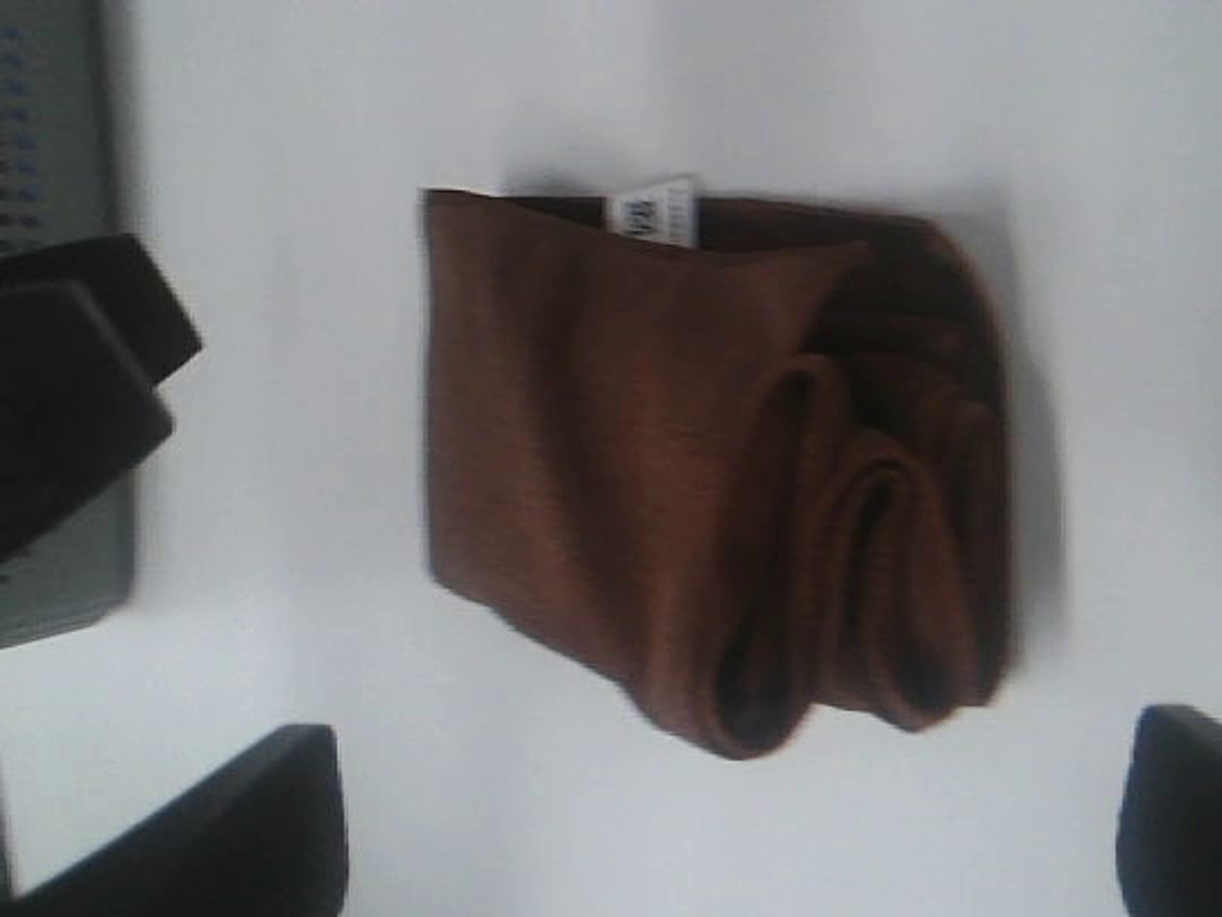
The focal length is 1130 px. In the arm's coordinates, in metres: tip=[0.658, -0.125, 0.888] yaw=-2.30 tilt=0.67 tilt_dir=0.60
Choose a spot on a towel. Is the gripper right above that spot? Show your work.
Towel: pixel (702, 549)
Spot straight below the gripper: (1146, 532)
Offset right in the picture ≈ -0.079 m
Offset up in the picture ≈ -0.006 m
Picture right, in the arm's axes = (cos(yaw), sin(yaw)) = (cos(-2.30), sin(-2.30)) = (-0.666, -0.746)
Picture up, in the arm's axes = (-sin(yaw), cos(yaw)) = (0.746, -0.666)
Move = offset right · picture right + offset up · picture up = -0.079 · (-0.666, -0.746) + (-0.006) · (0.746, -0.666) = (0.048, 0.063) m
Target = tip + move = (0.658, -0.125) + (0.048, 0.063) = (0.706, -0.062) m
Distance to move = √(0.048² + 0.063²) = 0.079 m
Lined up (within 0.02 m)? 0.079 ≥ 0.02, so no
